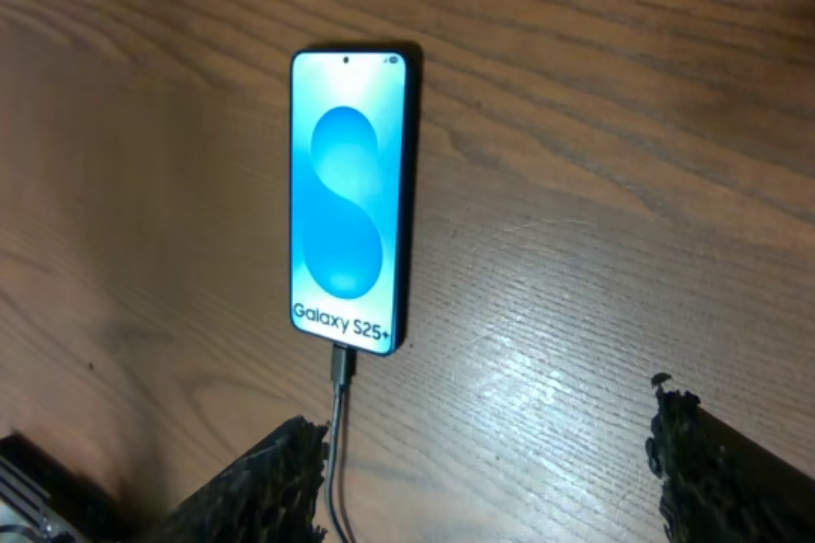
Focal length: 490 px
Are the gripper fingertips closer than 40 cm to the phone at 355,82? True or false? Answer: True
